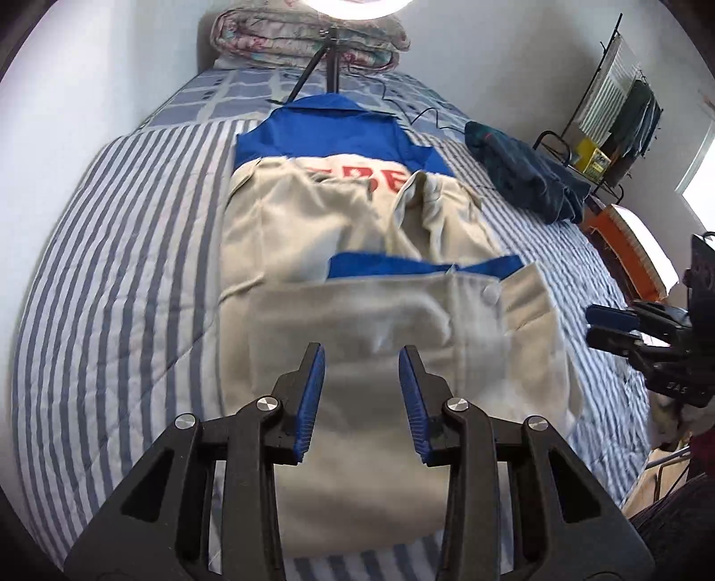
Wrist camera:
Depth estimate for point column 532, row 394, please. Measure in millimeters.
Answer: around 187 millimeters
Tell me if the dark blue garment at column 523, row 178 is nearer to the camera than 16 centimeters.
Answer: nope
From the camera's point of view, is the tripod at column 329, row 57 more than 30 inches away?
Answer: nope
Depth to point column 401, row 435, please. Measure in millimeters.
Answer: around 157 millimeters
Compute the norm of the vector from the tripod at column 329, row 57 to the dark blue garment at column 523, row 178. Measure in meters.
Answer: around 0.424 meters
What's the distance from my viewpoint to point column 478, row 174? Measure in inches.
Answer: around 18.4 inches
